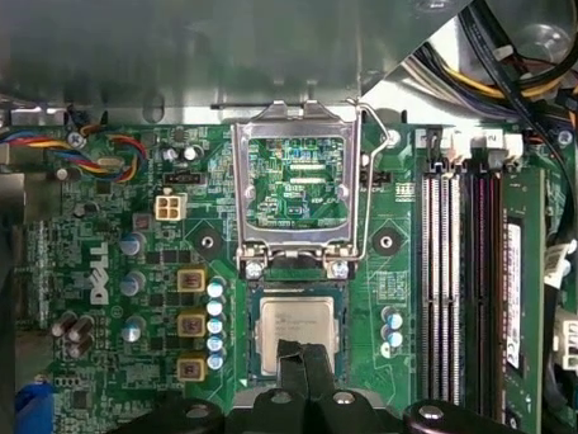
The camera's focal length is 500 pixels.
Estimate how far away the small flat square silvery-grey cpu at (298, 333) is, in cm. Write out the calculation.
Actual span ~ 3.2 cm
Edge pixels: (257, 337), (334, 330)
Span in pixels = sqrt((334 - 257)**2 + (337 - 330)**2) = 77 px
Depth = focal length * actual span / span in pixels = 500 * 3.2 / 77 = 20.8 cm
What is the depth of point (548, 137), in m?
0.194
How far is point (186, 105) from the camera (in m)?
0.218
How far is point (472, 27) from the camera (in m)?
0.193
